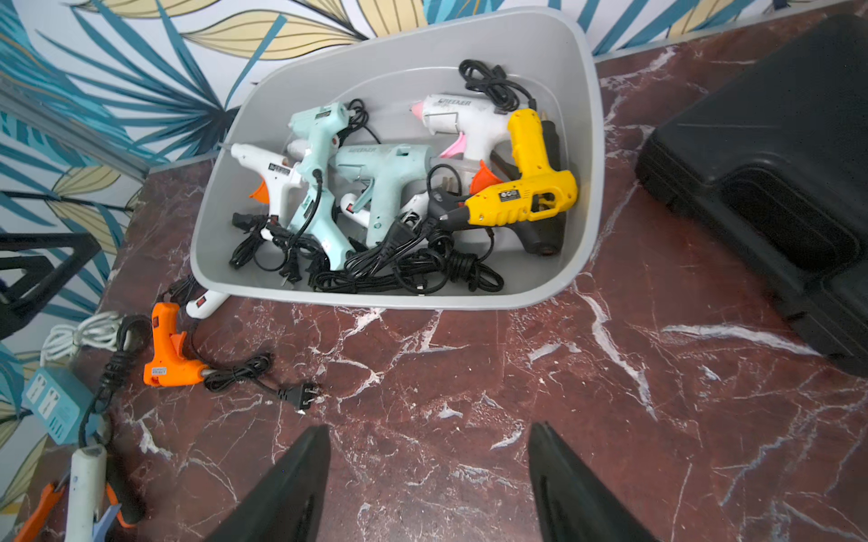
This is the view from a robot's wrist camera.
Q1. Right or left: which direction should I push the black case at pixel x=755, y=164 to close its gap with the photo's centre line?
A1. left

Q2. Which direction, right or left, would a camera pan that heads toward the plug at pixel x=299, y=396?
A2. left

